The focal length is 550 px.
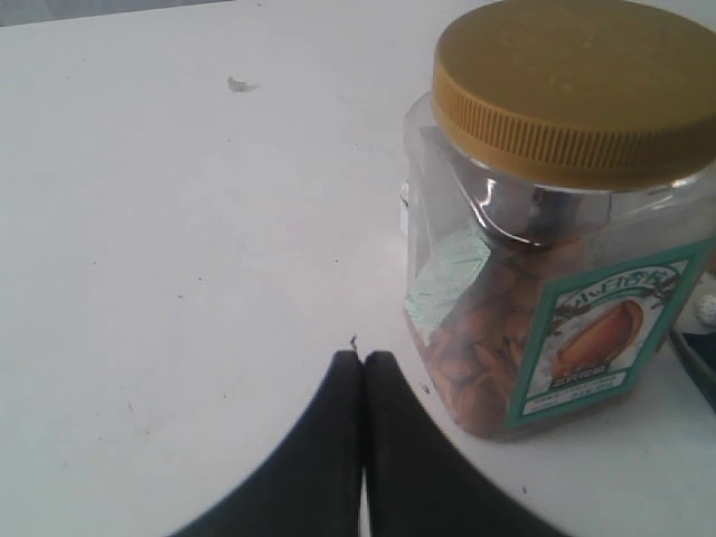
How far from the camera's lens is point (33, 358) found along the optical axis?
285 millimetres

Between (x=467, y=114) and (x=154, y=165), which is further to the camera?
(x=154, y=165)

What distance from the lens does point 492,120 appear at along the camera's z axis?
146 millimetres

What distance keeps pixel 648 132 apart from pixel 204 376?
222 millimetres

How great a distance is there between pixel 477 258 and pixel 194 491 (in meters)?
0.15

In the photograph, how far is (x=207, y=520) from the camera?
62mm

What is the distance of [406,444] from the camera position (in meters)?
0.08

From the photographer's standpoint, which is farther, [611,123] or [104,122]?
[104,122]

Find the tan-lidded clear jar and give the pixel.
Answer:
(554, 212)

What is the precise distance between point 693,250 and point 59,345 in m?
0.29

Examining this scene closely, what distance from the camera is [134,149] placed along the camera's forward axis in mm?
423

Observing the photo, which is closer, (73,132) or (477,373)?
(477,373)

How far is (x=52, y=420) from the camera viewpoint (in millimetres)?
259

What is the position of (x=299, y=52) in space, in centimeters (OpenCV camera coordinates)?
(-5.5, -18.5, 53.5)

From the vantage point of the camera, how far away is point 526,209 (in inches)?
6.37

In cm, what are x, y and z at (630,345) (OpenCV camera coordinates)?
(10.5, 3.9, 21.3)

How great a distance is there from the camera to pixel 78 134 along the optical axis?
0.44 m
